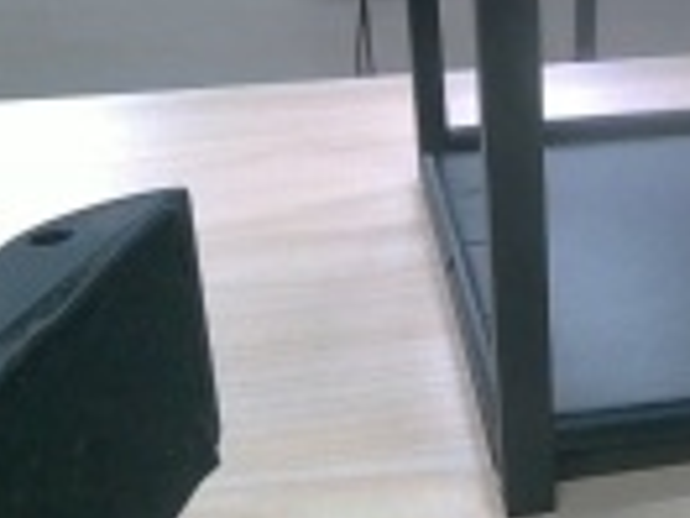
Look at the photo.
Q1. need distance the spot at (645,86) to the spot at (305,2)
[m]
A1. 1.112 metres

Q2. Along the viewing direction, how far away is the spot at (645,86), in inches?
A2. 23.0 inches

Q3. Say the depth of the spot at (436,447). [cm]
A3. 31.0 centimetres

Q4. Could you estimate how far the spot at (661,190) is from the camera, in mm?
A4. 440 millimetres

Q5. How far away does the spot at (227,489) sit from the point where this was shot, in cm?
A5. 30.5 centimetres

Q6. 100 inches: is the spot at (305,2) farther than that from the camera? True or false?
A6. False

